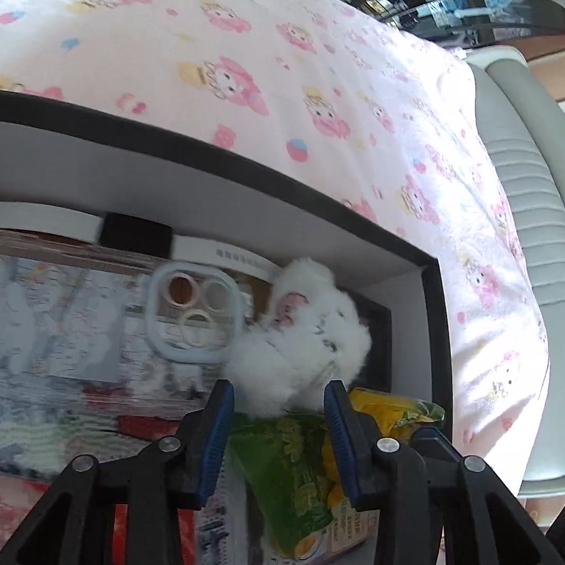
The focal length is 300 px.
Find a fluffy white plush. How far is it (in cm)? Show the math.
Position in the image: (303, 332)
Endpoints: (259, 322), (348, 383)
Apparent size = √((348 - 259)² + (383 - 322)²) = 108 px
Real size ≈ 5.5 cm
Distance from the camera = focal length × real size / apparent size = 300 × 5.5 / 108 = 15.3 cm
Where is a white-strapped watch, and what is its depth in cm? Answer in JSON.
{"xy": [134, 235], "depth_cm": 13.8}
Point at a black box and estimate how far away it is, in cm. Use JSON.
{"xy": [182, 143], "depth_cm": 9.5}
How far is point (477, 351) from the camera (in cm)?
36.0
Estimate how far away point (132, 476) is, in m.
0.06
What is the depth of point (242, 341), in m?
0.14
